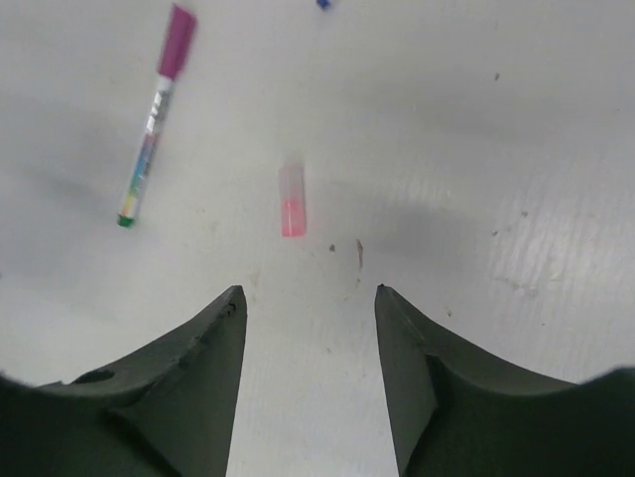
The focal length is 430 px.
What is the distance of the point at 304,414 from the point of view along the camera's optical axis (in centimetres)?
26.1

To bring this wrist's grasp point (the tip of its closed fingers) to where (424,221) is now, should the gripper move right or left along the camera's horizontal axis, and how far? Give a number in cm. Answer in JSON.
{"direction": "right", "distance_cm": 5.8}

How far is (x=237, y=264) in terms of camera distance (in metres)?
0.266

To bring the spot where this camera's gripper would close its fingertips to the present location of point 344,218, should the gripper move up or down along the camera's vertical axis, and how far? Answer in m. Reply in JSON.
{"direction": "up", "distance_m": 0.031}

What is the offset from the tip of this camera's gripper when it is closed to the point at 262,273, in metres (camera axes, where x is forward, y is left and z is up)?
(0.112, 0.032, -0.002)

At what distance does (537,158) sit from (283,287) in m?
0.153

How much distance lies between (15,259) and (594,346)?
390 mm

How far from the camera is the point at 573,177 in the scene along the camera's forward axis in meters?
0.204

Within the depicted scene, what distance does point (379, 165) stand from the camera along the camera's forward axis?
9.16 inches

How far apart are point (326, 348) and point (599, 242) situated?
0.497 feet

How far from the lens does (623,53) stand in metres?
0.193

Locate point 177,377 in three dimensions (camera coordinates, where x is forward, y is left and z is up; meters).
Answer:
(0.073, 0.024, -0.024)

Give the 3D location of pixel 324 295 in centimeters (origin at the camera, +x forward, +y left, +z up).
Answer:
(24.9, -0.4, -3.3)

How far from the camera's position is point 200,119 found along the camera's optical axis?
265 mm

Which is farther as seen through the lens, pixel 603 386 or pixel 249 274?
pixel 249 274

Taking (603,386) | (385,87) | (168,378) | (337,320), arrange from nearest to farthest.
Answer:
(603,386) → (168,378) → (385,87) → (337,320)

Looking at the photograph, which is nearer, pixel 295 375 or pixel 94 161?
pixel 295 375

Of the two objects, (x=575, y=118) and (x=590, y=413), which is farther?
(x=575, y=118)

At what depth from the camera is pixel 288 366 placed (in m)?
0.261

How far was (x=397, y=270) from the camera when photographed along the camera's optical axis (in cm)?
23.5

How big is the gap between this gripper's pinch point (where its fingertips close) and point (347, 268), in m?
0.096

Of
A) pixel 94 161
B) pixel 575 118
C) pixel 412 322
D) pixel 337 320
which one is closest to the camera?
pixel 412 322

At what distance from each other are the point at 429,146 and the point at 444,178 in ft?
0.061

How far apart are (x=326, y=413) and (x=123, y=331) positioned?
0.154 meters

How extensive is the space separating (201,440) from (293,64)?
211mm

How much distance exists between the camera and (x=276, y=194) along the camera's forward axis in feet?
0.831

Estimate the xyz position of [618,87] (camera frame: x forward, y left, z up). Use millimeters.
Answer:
(195, -138, 69)
